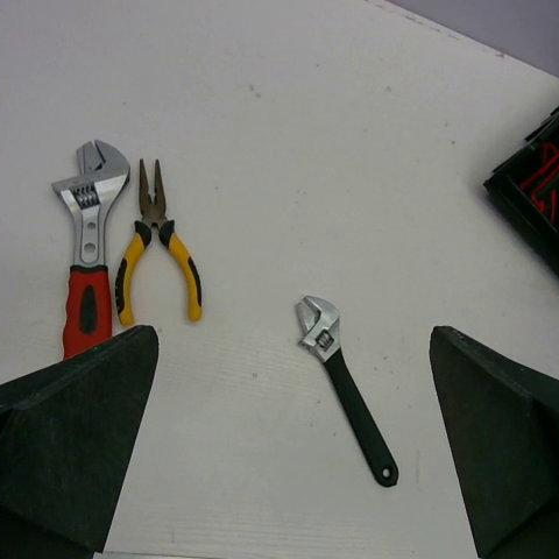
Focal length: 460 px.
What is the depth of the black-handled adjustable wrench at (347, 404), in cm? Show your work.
Real size ≈ 18.0 cm
Endpoints: (307, 297), (377, 481)
Size in the image = √((377 - 307)² + (481 - 297)²) = 197 px
Distance from the camera = focal length × real size / size in the image = 460 × 18.0 / 197 = 42.0 cm
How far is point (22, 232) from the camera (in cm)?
38.0
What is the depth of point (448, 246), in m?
0.529
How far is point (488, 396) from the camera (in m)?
0.102
